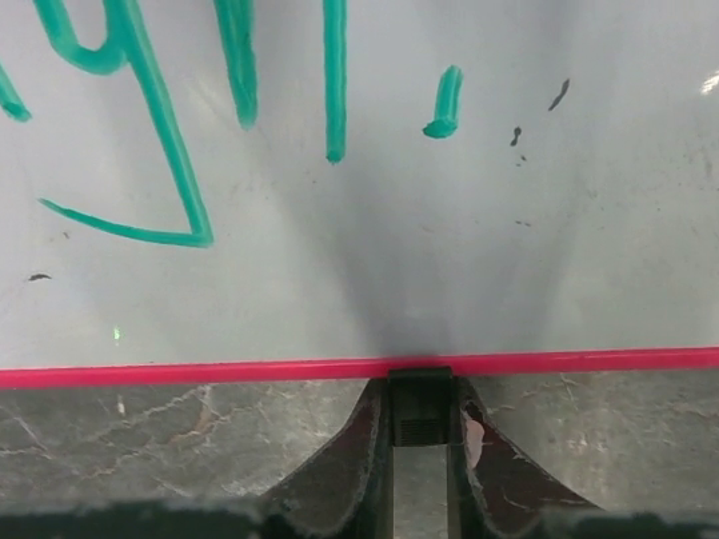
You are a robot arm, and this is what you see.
The straight-line distance between the gripper tips and the whiteboard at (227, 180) is 7.7 cm.
